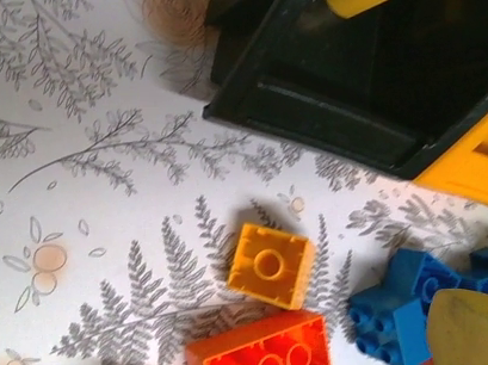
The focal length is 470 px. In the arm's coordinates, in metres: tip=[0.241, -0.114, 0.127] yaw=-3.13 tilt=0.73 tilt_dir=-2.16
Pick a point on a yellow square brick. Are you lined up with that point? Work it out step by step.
Yellow square brick: pixel (272, 263)
Spot straight below the gripper: (83, 259)
Error right in the image ≈ 0.082 m
Error up in the image ≈ -0.005 m
Image right, in the arm's axes = (cos(yaw), sin(yaw)) = (cos(-3.13), sin(-3.13)) = (-1.000, -0.012)
Image up, in the arm's axes = (-sin(yaw), cos(yaw)) = (0.012, -1.000)
Move = error right * image right + error up * image up = 0.082 * (-1.000, -0.012) + (-0.005) * (0.012, -1.000) = (-0.082, 0.004) m
Target = tip + move = (0.241, -0.114) + (-0.082, 0.004) = (0.159, -0.110) m
Length of the move = sqrt((-0.082)^2 + 0.004^2) = 0.082 m
Lined up (within 0.02 m)? 0.082 >= 0.02, so no
